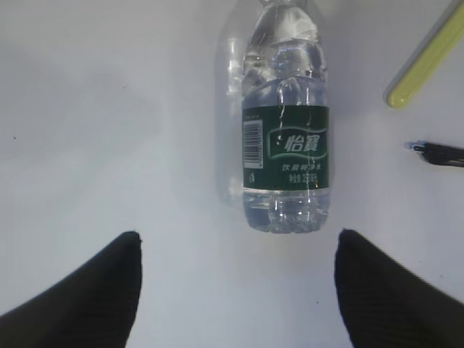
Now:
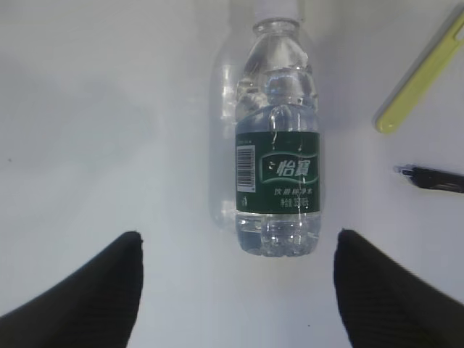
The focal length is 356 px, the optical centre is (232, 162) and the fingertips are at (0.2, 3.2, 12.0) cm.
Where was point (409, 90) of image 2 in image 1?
[423, 62]
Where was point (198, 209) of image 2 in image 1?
[205, 186]
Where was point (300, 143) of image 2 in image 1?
[309, 117]
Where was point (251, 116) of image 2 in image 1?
[258, 90]
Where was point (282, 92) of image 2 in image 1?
[290, 64]
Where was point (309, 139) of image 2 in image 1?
[319, 113]
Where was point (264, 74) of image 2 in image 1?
[271, 46]
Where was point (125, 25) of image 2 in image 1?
out of view
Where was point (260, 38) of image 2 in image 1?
[267, 8]
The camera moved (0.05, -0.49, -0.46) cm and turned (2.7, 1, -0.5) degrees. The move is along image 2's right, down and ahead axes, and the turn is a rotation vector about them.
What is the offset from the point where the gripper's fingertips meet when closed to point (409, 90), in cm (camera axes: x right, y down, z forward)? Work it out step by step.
Match in image 1: (423, 62)
Lens distortion: small
Corrected for the turn = (423, 62) rotated by (-2.7, -1, 0.5) degrees = (414, 82)
Parallax in y = 82 - 90 = -8 px, too small to triangulate
Depth by eye ≈ 28.9 cm
Right of the camera = (x - centre x) × depth / focal length = (409 - 232) × 28.9 / 356 = 14.4 cm
Down from the camera = (y - centre y) × depth / focal length = (90 - 162) × 28.9 / 356 = -5.8 cm
Offset = (right, down, depth) - fingertips = (14.4, -5.8, 28.9) - (0.2, 3.2, 12.0) = (14.2, -9.0, 16.9) cm
Would closing now pinch that exact spot? no
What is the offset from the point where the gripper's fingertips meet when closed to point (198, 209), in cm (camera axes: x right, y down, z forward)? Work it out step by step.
Match in image 1: (205, 186)
Lens distortion: small
Corrected for the turn = (205, 186) rotated by (-2.7, -1, 0.5) degrees = (198, 203)
Parallax in y = 203 - 209 = -6 px, too small to triangulate
Depth by eye ≈ 28.3 cm
Right of the camera = (x - centre x) × depth / focal length = (198 - 232) × 28.3 / 356 = -2.7 cm
Down from the camera = (y - centre y) × depth / focal length = (209 - 162) × 28.3 / 356 = 3.7 cm
Offset = (right, down, depth) - fingertips = (-2.7, 3.7, 28.3) - (0.2, 3.2, 12.0) = (-2.9, 0.5, 16.3) cm
Would closing now pinch that exact spot? no
